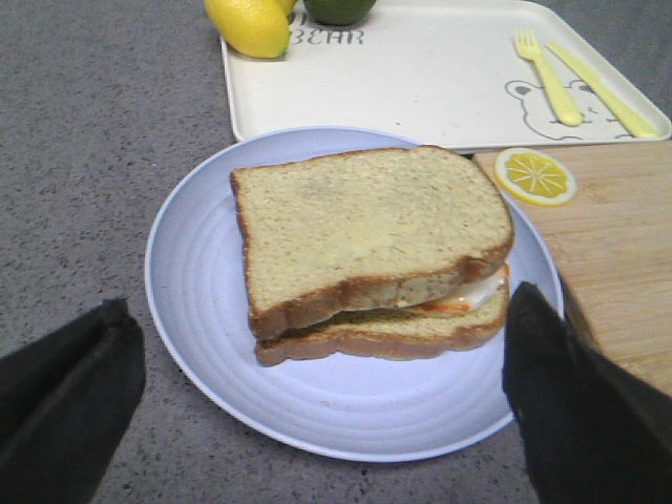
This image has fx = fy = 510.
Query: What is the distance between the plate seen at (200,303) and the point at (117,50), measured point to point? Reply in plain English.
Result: That's roughly 29.4 cm.
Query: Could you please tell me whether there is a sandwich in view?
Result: Yes, there is a sandwich in view.
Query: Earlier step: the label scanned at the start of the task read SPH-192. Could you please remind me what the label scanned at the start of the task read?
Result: The label scanned at the start of the task read SPH-192.
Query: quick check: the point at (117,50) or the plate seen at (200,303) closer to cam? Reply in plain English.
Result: Looks like the plate seen at (200,303).
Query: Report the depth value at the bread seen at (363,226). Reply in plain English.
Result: I'd say 26.1 cm.
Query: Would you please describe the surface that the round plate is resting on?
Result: The plate is resting on a dark grey, speckled surface.
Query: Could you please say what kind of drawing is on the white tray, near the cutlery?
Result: A line-drawn bear face
